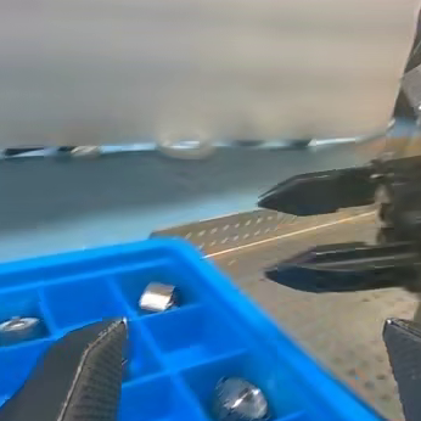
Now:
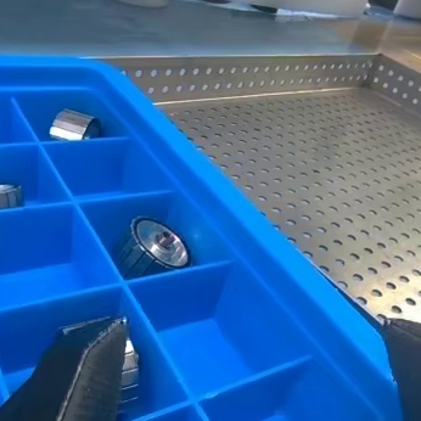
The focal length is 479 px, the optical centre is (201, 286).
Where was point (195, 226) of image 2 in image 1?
[269, 379]
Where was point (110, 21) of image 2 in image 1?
[168, 179]
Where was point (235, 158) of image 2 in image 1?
[292, 297]
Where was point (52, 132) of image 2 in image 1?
[142, 303]
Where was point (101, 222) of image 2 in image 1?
[195, 384]
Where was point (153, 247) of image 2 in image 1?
[238, 402]
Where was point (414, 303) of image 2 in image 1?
out of view
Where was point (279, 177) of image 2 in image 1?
[333, 310]
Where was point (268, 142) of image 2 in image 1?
hidden
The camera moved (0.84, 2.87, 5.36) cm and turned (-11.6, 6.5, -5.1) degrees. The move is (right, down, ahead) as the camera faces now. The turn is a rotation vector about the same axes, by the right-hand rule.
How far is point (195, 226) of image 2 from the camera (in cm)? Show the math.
Match in image 1: (269, 379)
Lens distortion: small
Without the rotation = (269, 379) rotated by (11.6, -6.5, 5.1) degrees = (209, 284)
Disparity in y = 284 − 226 = 58 px
Pixels from centre = 284 − 286 = -2 px
Depth = (focal length × move down − pixels from centre × move ahead) ÷ disparity = (479 × 2.87 − (-2) × 5.36) ÷ 58 = (1374.73 − (-10.72)) ÷ 58 = 1385.45 ÷ 58 = 23.9 cm
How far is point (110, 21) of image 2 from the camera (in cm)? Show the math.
Match in image 1: (168, 179)
Lens distortion: too large to triangulate
Estimated depth ≈ 54.6 cm
